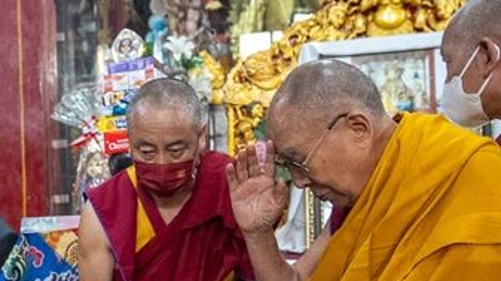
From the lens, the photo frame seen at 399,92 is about 327.8 cm away.
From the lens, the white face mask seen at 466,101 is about 202.8 cm away.
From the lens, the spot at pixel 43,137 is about 403.4 cm away.
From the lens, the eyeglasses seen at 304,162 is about 191.6 cm away.
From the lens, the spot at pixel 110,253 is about 213.0 cm away.
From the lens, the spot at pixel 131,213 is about 213.2 cm away.
